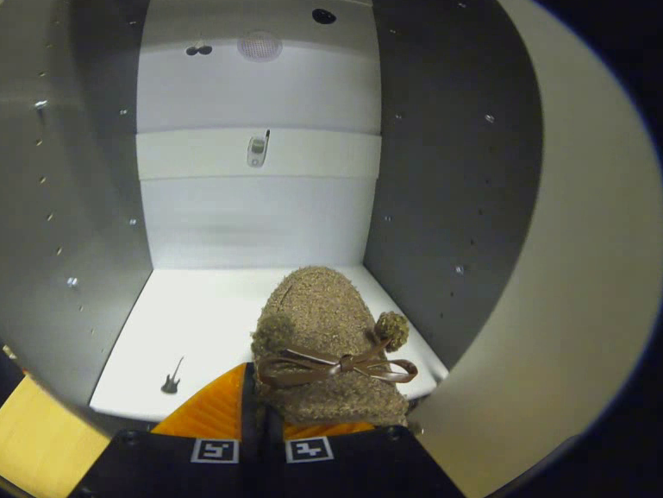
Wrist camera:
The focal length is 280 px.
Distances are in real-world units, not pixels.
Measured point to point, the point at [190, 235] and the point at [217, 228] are 4.3 cm apart.
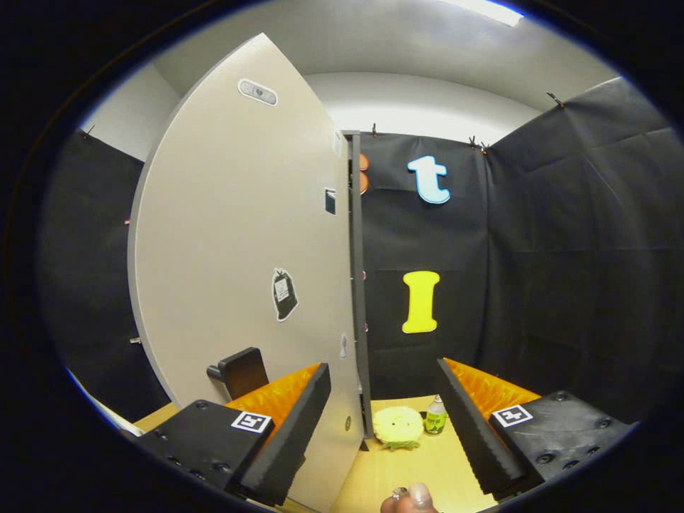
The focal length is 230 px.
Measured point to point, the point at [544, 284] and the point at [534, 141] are 62.1 cm apart.
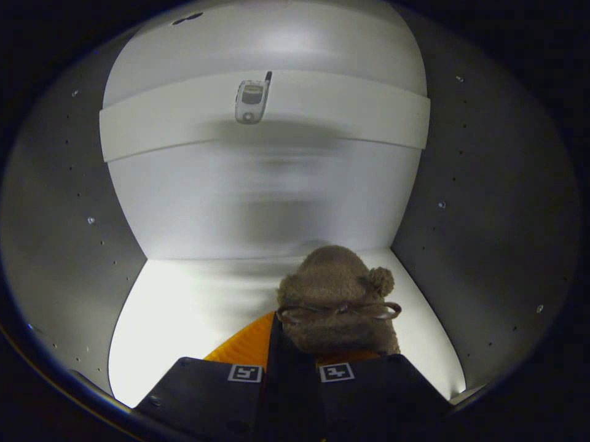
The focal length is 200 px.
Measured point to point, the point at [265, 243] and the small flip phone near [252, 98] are 17.4 cm apart.
